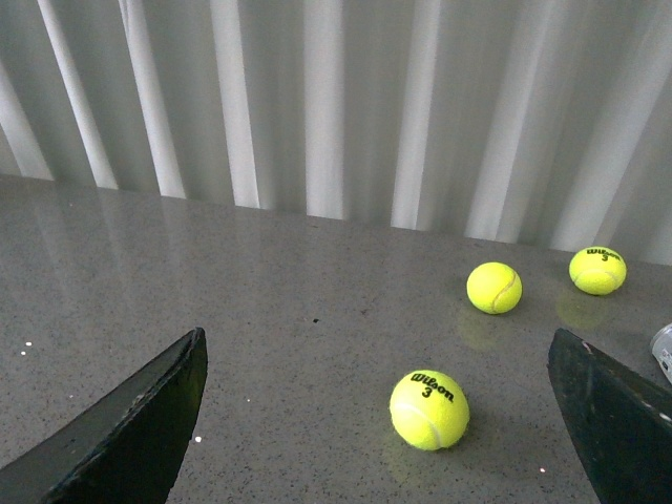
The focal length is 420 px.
(1) What depth does the camera see the can near <664, 352> at? Measure in cm. Just the number.
Solution: 45.3
(2) Order the yellow tennis ball near <429, 411> and pixel <201, 48> by distance to the camera: which is closest?
Solution: yellow tennis ball near <429, 411>
(3) Along the viewing direction, how far away is pixel <613, 334>? Measure in cm. Just the number.
Solution: 52.0
(4) Give me the range from the camera to pixel <436, 249>. Measure in cm. Just the number.
Solution: 69.1
